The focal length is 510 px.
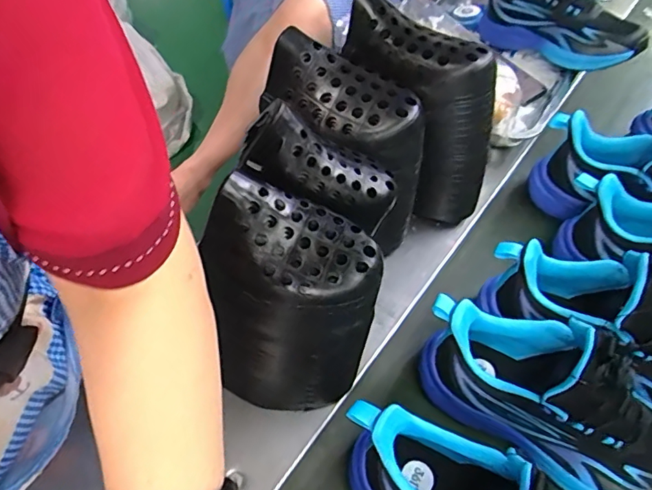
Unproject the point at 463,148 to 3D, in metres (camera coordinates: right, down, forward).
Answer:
(0.134, -0.094, 0.498)

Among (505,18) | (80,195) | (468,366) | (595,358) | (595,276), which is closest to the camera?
(80,195)

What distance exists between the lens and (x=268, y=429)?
45.4cm

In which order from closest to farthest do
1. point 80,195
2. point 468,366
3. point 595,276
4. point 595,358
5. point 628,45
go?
point 80,195 → point 595,358 → point 468,366 → point 595,276 → point 628,45

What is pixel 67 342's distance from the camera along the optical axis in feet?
1.26

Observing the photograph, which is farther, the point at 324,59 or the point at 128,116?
the point at 324,59

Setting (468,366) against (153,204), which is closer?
(153,204)

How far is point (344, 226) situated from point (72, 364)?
9.08 inches

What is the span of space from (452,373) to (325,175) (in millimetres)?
205

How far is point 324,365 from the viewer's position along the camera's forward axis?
41.2 centimetres

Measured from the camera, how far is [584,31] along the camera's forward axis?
660mm

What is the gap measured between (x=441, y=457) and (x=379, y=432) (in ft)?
0.34

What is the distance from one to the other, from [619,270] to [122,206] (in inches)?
17.23

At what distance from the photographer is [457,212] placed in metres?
0.59

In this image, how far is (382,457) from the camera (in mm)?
372

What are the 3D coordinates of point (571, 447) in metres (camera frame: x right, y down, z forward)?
(0.204, 0.168, 0.424)

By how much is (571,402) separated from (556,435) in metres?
0.06

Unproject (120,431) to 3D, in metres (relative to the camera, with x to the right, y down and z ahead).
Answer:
(-0.096, 0.087, 0.238)

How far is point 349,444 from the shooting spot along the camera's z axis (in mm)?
468

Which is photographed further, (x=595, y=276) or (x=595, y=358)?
(x=595, y=276)

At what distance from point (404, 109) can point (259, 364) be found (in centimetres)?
25.0

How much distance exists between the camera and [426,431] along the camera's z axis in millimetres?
398

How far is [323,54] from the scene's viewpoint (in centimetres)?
46.7
